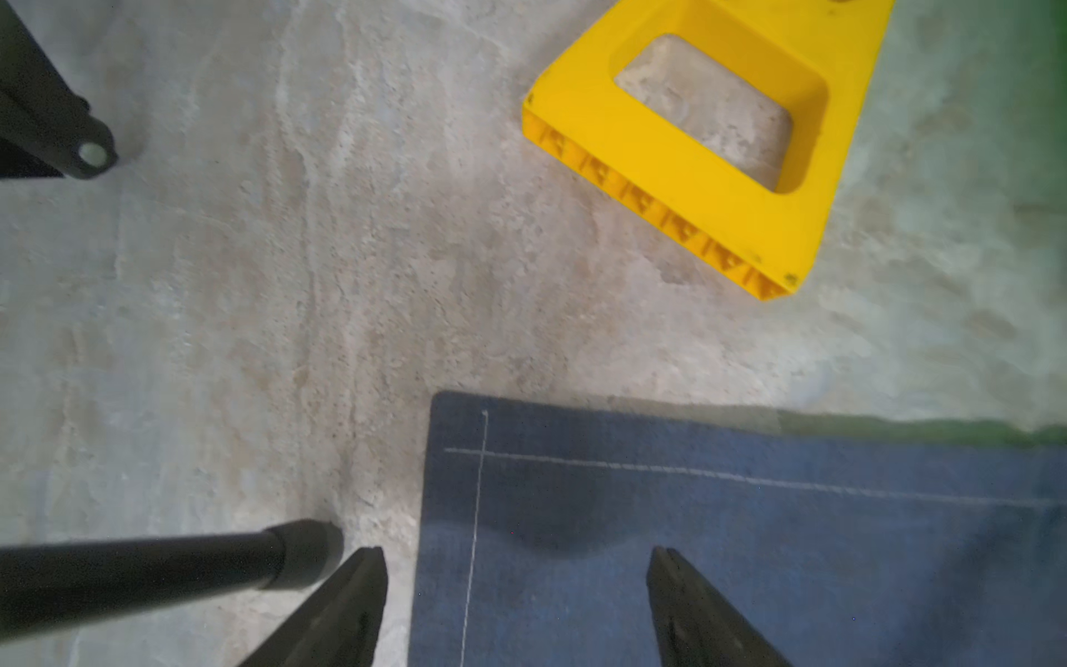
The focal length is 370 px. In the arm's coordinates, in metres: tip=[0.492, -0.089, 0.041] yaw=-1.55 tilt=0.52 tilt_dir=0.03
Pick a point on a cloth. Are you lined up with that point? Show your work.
Cloth: pixel (750, 566)
Where the gripper would land: (524, 515)
Gap right in the image: about 0.071 m
Gap up in the image: about -0.015 m
Image right, in the arm's axes = (cos(yaw), sin(yaw)) = (cos(-1.55), sin(-1.55)) = (0.021, -1.000)
Image up, in the arm's axes = (-sin(yaw), cos(yaw)) = (1.000, 0.021)
Move = gap right * image right + gap up * image up = 0.071 * (0.021, -1.000) + (-0.015) * (1.000, 0.021) = (-0.014, -0.071) m
New position = tip + move = (0.492, -0.089) + (-0.014, -0.071) = (0.478, -0.160) m
Distance to move = sqrt((-0.014)^2 + (-0.071)^2) = 0.072 m
Lined up (within 0.02 m)? 0.072 >= 0.02, so no
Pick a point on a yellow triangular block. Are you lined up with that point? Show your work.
Yellow triangular block: pixel (693, 149)
Where the gripper would land: (524, 515)
Gap right in the image: about 0.049 m
Gap up in the image: about 0.103 m
Image right, in the arm's axes = (cos(yaw), sin(yaw)) = (cos(-1.55), sin(-1.55)) = (0.021, -1.000)
Image up, in the arm's axes = (-sin(yaw), cos(yaw)) = (1.000, 0.021)
Move = gap right * image right + gap up * image up = 0.049 * (0.021, -1.000) + 0.103 * (1.000, 0.021) = (0.104, -0.047) m
New position = tip + move = (0.492, -0.089) + (0.104, -0.047) = (0.596, -0.136) m
Distance to move = sqrt(0.104^2 + (-0.047)^2) = 0.114 m
Lined up (within 0.02 m)? 0.114 >= 0.02, so no
